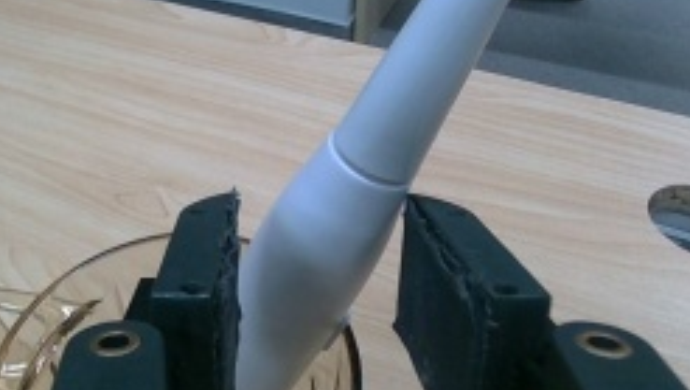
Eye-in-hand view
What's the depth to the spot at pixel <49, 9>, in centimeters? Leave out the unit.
43.4

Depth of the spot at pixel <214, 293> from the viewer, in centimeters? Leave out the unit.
7.3

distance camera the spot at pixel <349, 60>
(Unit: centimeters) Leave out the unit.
40.0

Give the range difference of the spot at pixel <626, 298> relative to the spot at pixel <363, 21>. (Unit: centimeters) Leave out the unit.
-123.8

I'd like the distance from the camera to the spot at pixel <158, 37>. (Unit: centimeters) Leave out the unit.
41.1

